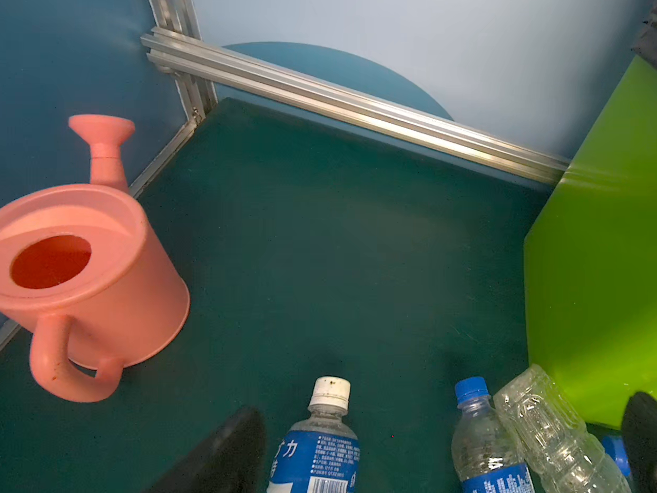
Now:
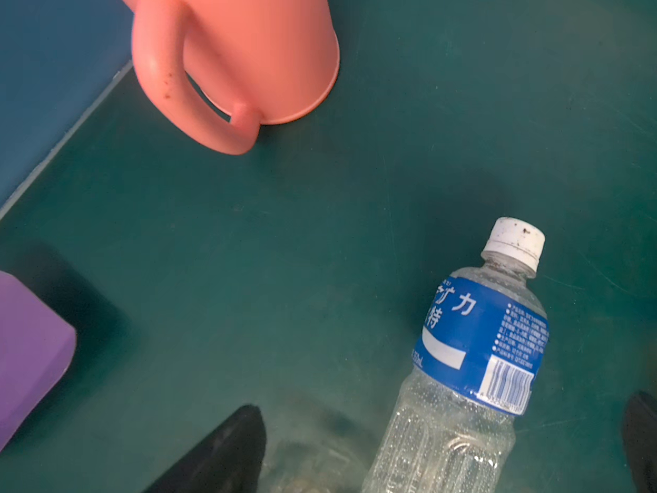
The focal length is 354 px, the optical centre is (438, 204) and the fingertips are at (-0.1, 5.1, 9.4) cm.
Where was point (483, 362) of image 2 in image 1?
[305, 484]
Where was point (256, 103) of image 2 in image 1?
[120, 356]
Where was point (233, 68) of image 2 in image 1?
[101, 339]
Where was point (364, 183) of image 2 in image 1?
[216, 386]
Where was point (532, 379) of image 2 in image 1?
[348, 485]
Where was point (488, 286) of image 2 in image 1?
[306, 429]
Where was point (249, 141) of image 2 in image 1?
[114, 383]
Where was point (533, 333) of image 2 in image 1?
[340, 450]
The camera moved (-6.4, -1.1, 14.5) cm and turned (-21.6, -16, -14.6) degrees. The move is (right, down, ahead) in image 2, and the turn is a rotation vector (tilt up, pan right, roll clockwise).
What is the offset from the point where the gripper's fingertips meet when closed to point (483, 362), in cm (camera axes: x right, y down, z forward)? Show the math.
Match in image 1: (305, 484)
Lens distortion: small
Corrected for the turn = (305, 484) rotated by (21.6, 16, 14.6) degrees = (386, 280)
Parallax in x = 386 - 483 = -97 px
Pixels from centre = 386 - 438 = -52 px
Depth = (focal length · move right - pixels from centre · move ahead) / parallax = (354 · (-6.4) - (-52) · 14.5) / (-97) = (-2265.6 - (-754)) / (-97) = -1511.6 / (-97) = 15.6 cm
Right of the camera ≈ 2.0 cm
Down from the camera ≈ 6.5 cm
From the fingertips = (right, down, depth) - fingertips = (2.0, 6.5, 15.6) - (-0.1, 5.1, 9.4) = (2.1, 1.4, 6.2) cm
Between the fingers? no
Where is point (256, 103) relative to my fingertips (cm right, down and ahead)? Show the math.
Match in image 1: (120, 356)
Lens distortion: small, but non-square pixels can throw off triangulation
Depth ≈ 20.7 cm
Right of the camera ≈ -10.7 cm
Down from the camera ≈ -5.5 cm
From the fingertips = (right, down, depth) - fingertips = (-10.7, -5.5, 20.7) - (-0.1, 5.1, 9.4) = (-10.6, -10.6, 11.3) cm
Between the fingers? no
